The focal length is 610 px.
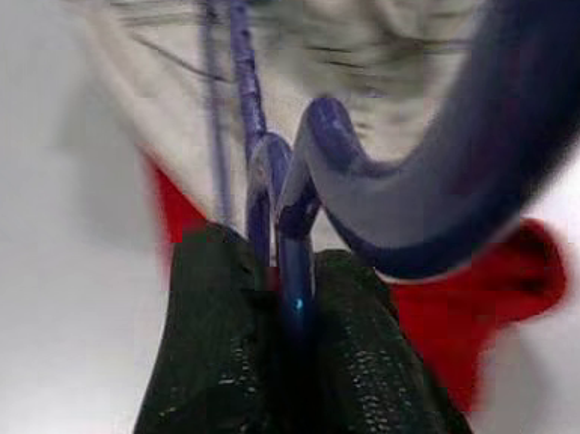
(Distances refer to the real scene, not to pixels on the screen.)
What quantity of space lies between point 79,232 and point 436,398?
0.24 meters

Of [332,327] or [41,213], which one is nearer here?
[332,327]

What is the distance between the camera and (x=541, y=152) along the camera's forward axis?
54mm

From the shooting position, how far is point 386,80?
0.784 ft

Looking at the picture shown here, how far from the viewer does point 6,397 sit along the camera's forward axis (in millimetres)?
234

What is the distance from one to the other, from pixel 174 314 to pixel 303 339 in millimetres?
16

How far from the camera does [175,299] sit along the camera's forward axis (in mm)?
75

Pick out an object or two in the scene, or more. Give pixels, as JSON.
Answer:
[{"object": "purple hanger", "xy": [470, 143]}]

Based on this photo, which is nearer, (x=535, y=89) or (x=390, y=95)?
(x=535, y=89)

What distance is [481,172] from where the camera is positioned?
5.6 centimetres

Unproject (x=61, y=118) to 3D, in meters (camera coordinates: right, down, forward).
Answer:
(-0.131, -0.056, 0.339)

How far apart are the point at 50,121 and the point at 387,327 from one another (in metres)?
0.32

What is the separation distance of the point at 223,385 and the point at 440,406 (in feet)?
0.07

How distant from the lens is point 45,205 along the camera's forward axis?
0.30 metres

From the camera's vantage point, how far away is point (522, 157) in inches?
2.14

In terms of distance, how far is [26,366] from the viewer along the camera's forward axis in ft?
0.79

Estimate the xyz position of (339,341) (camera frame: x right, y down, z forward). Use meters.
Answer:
(0.005, 0.014, 0.068)

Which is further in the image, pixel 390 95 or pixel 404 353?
pixel 390 95
